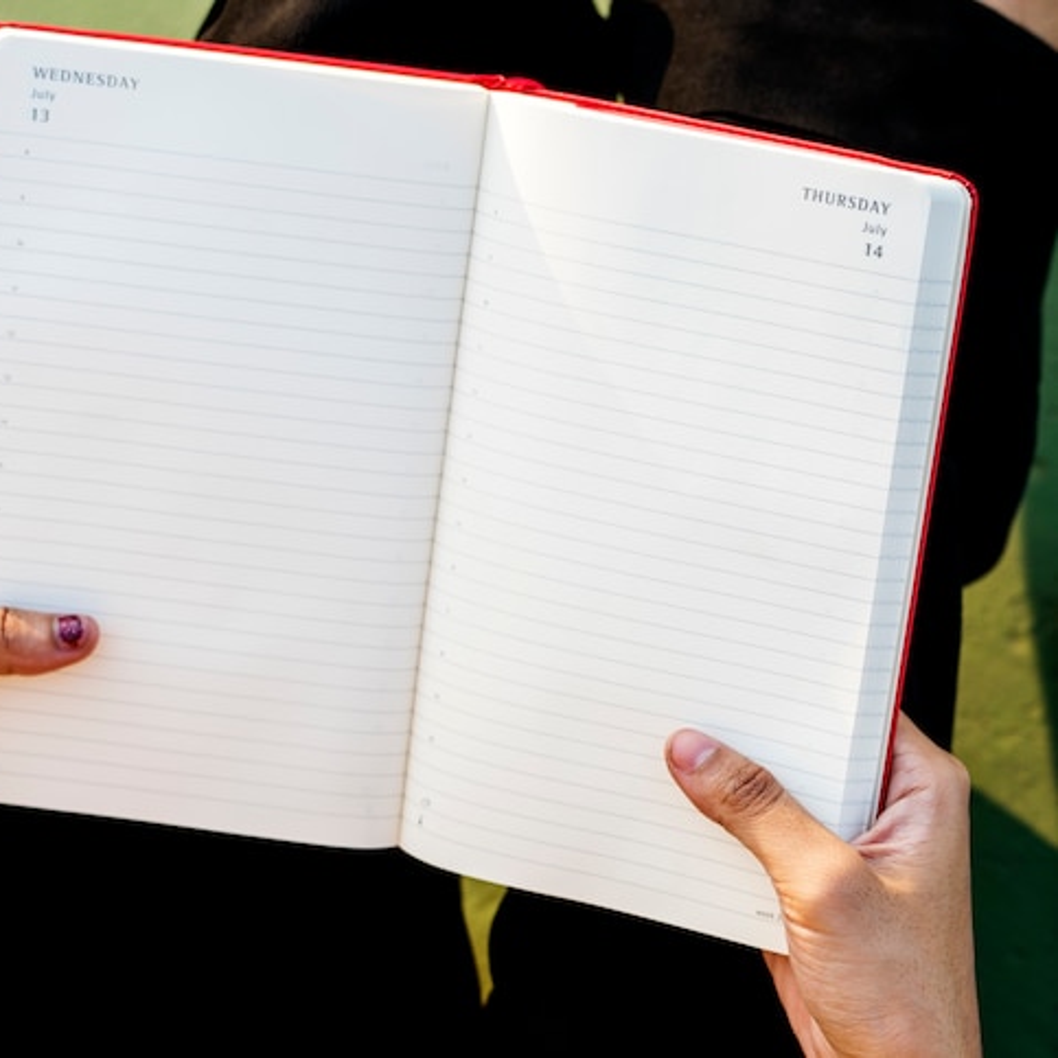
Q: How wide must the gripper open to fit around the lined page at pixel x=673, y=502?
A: I'd estimate 12.8 cm.
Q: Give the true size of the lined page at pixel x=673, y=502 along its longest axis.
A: That's around 20.9 cm.
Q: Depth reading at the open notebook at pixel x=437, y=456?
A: Depth: 56.2 cm.
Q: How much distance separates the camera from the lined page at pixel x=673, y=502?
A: That's 55.2 cm.
